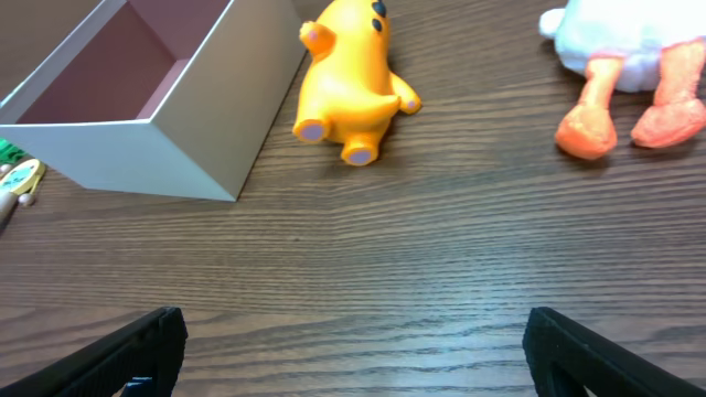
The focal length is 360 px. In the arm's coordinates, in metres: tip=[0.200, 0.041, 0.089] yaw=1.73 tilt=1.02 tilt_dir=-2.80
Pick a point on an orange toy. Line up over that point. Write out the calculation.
Orange toy: pixel (354, 95)
Where the gripper would land: (408, 373)
Error right in the image ≈ -0.014 m
Error up in the image ≈ 0.149 m
Image right, in the arm's axes = (cos(yaw), sin(yaw)) = (cos(1.73), sin(1.73)) = (-0.159, 0.987)
Image up, in the arm's axes = (-sin(yaw), cos(yaw)) = (-0.987, -0.159)
Move = error right × image right + error up × image up = -0.014 × (-0.159, 0.987) + 0.149 × (-0.987, -0.159) = (-0.145, -0.038) m
New position = tip + move = (0.200, 0.041) + (-0.145, -0.038) = (0.055, 0.003) m
Distance to move = √((-0.145)² + (-0.038)²) = 0.150 m
Lined up before moving (within 0.02 m)? 0.150 ≥ 0.02, so no
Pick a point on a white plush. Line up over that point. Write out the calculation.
White plush: pixel (623, 28)
Where the gripper would land: (408, 373)
Error right in the image ≈ 0.136 m
Error up in the image ≈ 0.158 m
Image right, in the arm's axes = (cos(yaw), sin(yaw)) = (cos(1.73), sin(1.73)) = (-0.159, 0.987)
Image up, in the arm's axes = (-sin(yaw), cos(yaw)) = (-0.987, -0.159)
Move = error right × image right + error up × image up = 0.136 × (-0.159, 0.987) + 0.158 × (-0.987, -0.159) = (-0.178, 0.109) m
New position = tip + move = (0.200, 0.041) + (-0.178, 0.109) = (0.022, 0.150) m
Distance to move = √((-0.178)² + 0.109²) = 0.209 m
Lined up before moving (within 0.02 m)? 0.209 ≥ 0.02, so no
